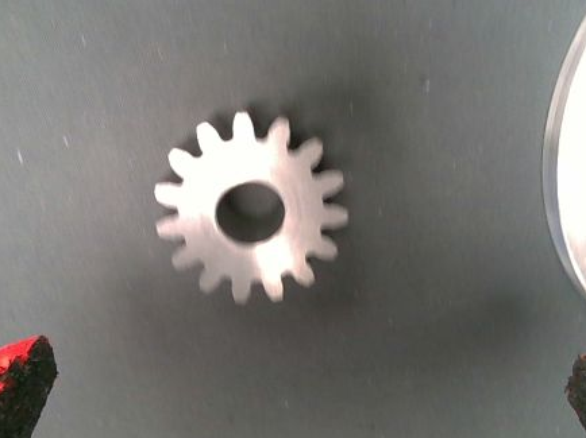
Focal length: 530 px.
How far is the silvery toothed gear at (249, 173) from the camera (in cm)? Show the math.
Real span ≈ 3.6 cm
Endpoints: (247, 114), (254, 281)
Span in the image = √((254 − 247)² + (281 − 114)²) = 167 px
Depth = focal length × real span / span in the image = 530 × 3.6 / 167 = 11.4 cm
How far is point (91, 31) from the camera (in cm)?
12.3
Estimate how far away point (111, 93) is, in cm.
12.7
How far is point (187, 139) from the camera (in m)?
0.131
